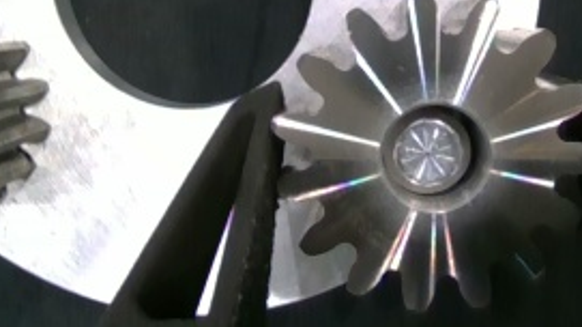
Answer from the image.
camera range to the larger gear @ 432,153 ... 0.101 m.
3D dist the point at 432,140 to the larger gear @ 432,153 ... 0.002 m.
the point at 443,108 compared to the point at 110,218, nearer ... The point at 443,108.
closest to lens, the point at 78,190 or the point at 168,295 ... The point at 168,295.
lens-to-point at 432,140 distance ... 0.101 m.
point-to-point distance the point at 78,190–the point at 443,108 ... 0.081 m.
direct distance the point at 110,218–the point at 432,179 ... 0.073 m.
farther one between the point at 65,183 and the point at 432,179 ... The point at 65,183.
